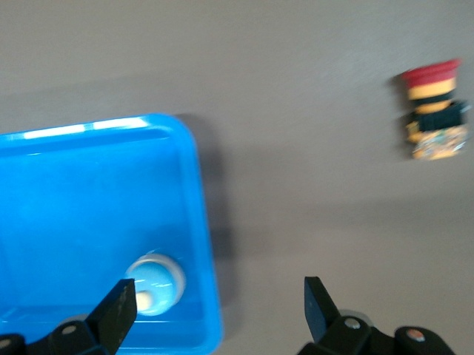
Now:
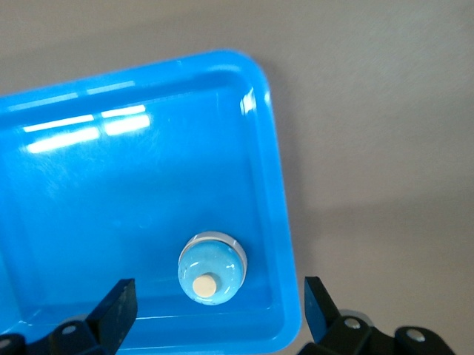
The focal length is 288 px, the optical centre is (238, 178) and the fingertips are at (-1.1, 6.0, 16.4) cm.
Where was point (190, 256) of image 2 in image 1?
[134, 274]
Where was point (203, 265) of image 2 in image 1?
[142, 283]
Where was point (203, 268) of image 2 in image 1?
[142, 285]
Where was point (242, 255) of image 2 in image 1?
[179, 274]
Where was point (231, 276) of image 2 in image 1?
[166, 293]
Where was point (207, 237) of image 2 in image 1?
[149, 259]
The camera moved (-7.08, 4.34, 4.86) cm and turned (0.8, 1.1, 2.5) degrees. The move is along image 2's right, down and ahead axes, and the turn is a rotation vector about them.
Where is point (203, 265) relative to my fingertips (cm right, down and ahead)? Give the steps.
Match in image 1: (142, 283)
Lens distortion: small
Without the rotation = (142, 283) rotated by (-0.8, -1.1, -2.5) degrees = (140, 293)
Parallax in x = 140 − 203 = -63 px
Pixels from centre = 140 − 238 = -98 px
Depth = (focal length × move right − pixels from centre × move ahead) ÷ parallax = (288 × (-7.08) − (-98) × 4.86) ÷ (-63) = (-2039.04 − (-476.28)) ÷ (-63) = -1562.76 ÷ (-63) = 24.8 cm
Right of the camera = (x − centre x) × depth ÷ focal length = (203 − 238) × 24.8 ÷ 288 = -3.0 cm
Down from the camera = (y − centre y) × depth ÷ focal length = (265 − 178) × 24.8 ÷ 288 = 7.5 cm
Offset = (right, down, depth) − fingertips = (-3.0, 7.5, 24.8) − (-1.1, 6.0, 16.4) = (-1.9, 1.5, 8.4) cm
Is that point where the fingertips would close? no
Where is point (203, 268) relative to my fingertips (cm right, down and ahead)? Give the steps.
Match in image 1: (142, 285)
Lens distortion: small
Without the rotation = (142, 285) rotated by (-0.8, -1.1, -2.5) degrees = (140, 295)
Parallax in x = 140 − 203 = -63 px
Pixels from centre = 140 − 238 = -98 px
Depth = (focal length × move right − pixels from centre × move ahead) ÷ parallax = (288 × (-7.08) − (-98) × 4.86) ÷ (-63) = (-2039.04 − (-476.28)) ÷ (-63) = -1562.76 ÷ (-63) = 24.8 cm
Right of the camera = (x − centre x) × depth ÷ focal length = (203 − 238) × 24.8 ÷ 288 = -3.0 cm
Down from the camera = (y − centre y) × depth ÷ focal length = (268 − 178) × 24.8 ÷ 288 = 7.8 cm
Offset = (right, down, depth) − fingertips = (-3.0, 7.8, 24.8) − (-1.1, 6.0, 16.4) = (-1.9, 1.8, 8.4) cm
Is that point where the fingertips would close? no
